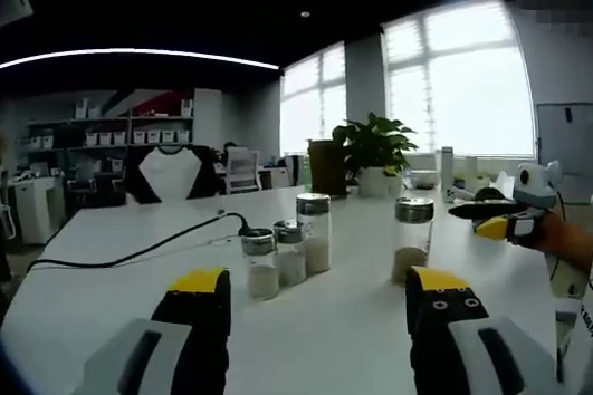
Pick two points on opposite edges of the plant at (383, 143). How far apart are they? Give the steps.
Physical size ≈ 29.3 cm
Edge pixels: (344, 156), (406, 136)
Size in the image = √((406 - 344)² + (156 - 136)²) = 65 px
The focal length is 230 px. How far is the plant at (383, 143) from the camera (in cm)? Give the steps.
Distance = focal length × physical size / size in the image = 230 × 29.3 / 65 = 103.7 cm
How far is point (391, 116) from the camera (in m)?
2.775
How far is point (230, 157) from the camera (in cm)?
295.5
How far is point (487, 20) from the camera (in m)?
1.648
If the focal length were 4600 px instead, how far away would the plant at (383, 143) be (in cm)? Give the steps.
Distance = focal length × physical size / size in the image = 4600 × 29.3 / 65 = 2073.5 cm
